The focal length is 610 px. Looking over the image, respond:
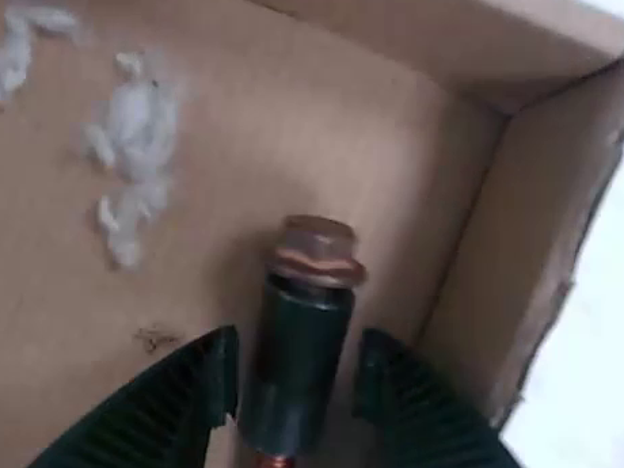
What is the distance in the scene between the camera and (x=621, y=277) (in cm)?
13.6

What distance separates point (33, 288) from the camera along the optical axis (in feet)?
0.413

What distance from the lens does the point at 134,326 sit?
0.128m

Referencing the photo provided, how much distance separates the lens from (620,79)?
9.5 centimetres

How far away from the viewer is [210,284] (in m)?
0.129

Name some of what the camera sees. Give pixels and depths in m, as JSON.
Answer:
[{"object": "sleeved bolt", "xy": [299, 349], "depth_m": 0.112}]

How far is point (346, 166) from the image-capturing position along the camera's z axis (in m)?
0.128

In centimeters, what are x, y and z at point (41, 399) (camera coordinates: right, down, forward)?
(-5.8, 3.6, 12.8)

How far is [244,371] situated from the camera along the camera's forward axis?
13.1cm

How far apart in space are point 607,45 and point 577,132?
0.015 metres

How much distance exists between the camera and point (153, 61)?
0.121 m

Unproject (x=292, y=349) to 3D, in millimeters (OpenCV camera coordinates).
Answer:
(-4, 21, 112)

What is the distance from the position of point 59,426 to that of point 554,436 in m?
0.109

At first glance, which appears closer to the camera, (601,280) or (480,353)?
(480,353)

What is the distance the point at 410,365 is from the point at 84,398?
7.0cm

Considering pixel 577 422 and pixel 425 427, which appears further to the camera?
pixel 577 422

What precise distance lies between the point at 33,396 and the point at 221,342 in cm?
4.7

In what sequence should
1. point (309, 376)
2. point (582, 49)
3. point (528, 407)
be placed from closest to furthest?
point (582, 49), point (309, 376), point (528, 407)
